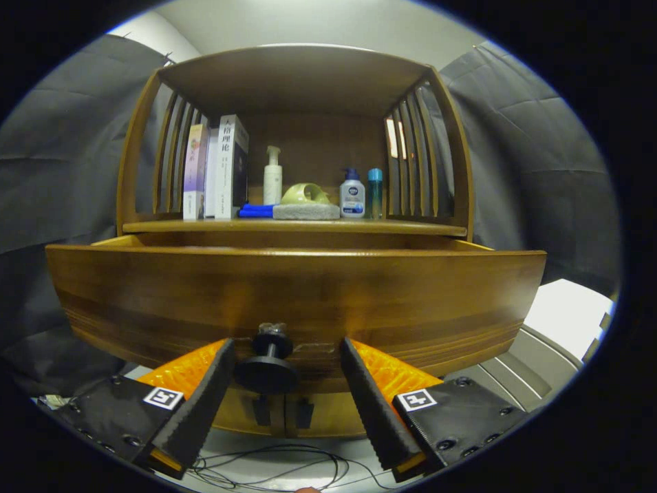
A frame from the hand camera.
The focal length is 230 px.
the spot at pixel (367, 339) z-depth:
15.0 centimeters
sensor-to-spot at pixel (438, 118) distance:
109.7 centimeters
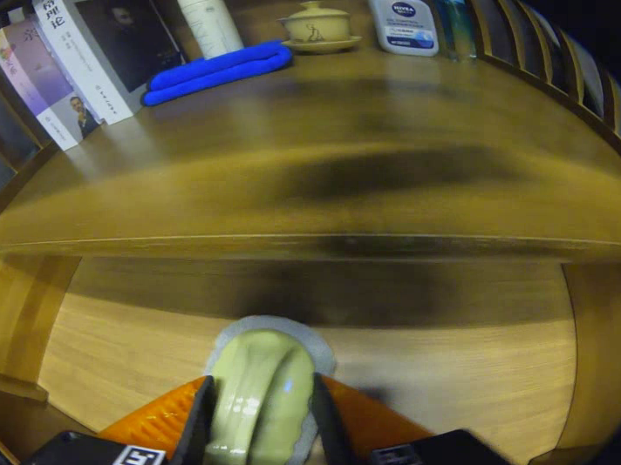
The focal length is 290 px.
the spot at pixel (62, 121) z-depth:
18.1 centimeters
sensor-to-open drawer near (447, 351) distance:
14.7 centimeters
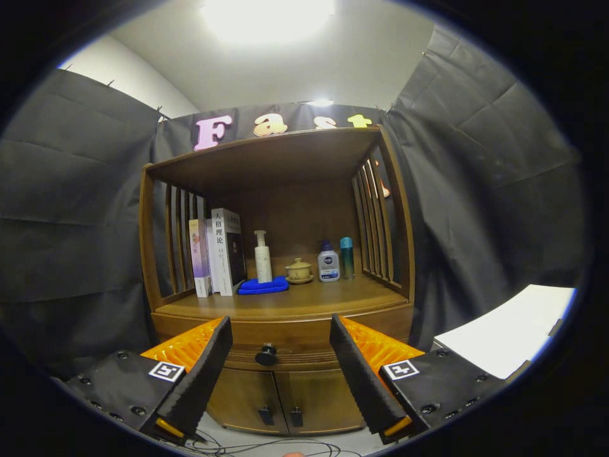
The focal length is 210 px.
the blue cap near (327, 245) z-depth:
61.1 centimeters
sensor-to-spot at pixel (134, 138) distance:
88.9 centimeters
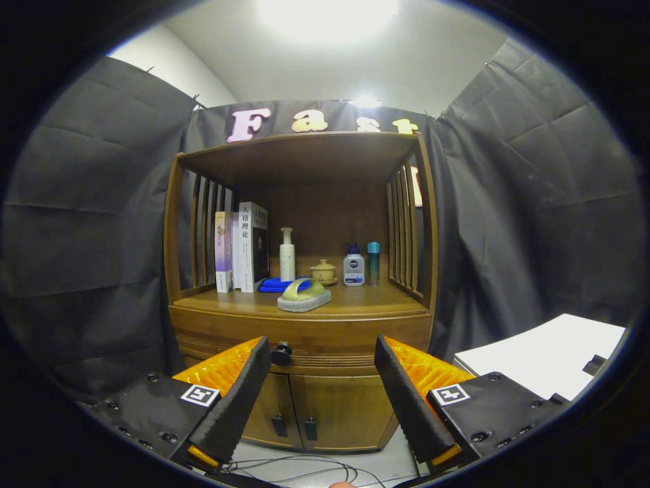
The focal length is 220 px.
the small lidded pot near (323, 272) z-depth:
63.3 centimeters
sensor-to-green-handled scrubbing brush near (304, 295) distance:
41.2 centimeters
